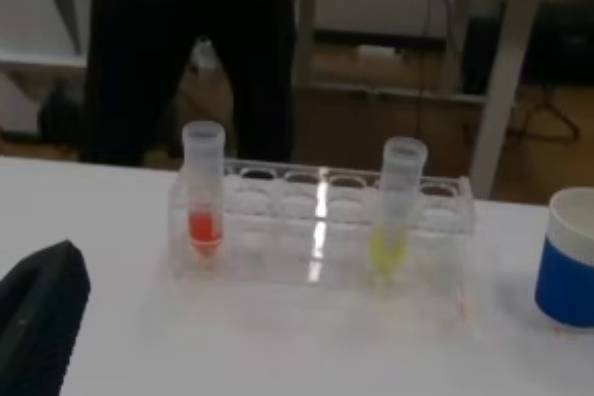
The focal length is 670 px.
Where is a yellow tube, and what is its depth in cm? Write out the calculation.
Position in the image: (392, 218)
Endpoints: (386, 282), (407, 138)
Size in pixels = sqrt((407 - 386)^2 + (282 - 138)^2) = 146 px
Physical size ≈ 12.0 cm
Depth = focal length * physical size / size in pixels = 670 * 12.0 / 146 = 55.1 cm
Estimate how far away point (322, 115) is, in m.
2.61
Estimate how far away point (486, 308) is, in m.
0.54
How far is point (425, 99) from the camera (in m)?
2.79
